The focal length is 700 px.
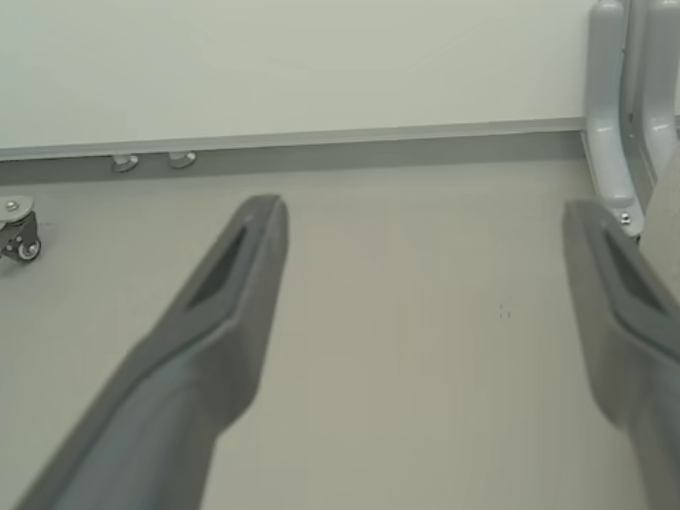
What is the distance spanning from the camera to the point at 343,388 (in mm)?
715

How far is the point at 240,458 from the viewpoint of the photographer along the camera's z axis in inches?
26.86

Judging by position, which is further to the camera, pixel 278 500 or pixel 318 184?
pixel 318 184

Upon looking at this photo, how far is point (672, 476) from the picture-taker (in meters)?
0.070

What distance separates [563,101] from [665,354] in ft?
2.655

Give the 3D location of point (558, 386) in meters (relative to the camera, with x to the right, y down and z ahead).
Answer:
(0.210, 0.125, 0.670)

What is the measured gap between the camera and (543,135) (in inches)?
36.40

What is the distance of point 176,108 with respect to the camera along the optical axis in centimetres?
90.6

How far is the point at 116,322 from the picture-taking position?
0.833m

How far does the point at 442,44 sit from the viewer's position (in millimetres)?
792

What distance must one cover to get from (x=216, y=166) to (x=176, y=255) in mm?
178

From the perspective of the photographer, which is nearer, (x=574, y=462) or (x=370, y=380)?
(x=574, y=462)

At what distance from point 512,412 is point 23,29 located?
0.718 meters

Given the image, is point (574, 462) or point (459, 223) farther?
point (459, 223)

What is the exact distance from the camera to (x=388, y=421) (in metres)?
0.680

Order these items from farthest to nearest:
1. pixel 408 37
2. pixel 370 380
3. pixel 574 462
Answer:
pixel 408 37
pixel 370 380
pixel 574 462

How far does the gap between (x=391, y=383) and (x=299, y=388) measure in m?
0.093

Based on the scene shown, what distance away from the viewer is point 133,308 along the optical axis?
2.769ft

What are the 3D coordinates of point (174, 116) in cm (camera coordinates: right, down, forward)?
(-21.5, -18.2, 91.6)

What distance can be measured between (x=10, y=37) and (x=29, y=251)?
27.0 cm

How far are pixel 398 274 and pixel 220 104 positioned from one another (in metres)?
0.322

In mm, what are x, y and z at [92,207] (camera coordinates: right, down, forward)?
(-341, -68, 995)

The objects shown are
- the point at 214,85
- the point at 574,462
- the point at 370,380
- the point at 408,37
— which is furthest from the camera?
the point at 214,85
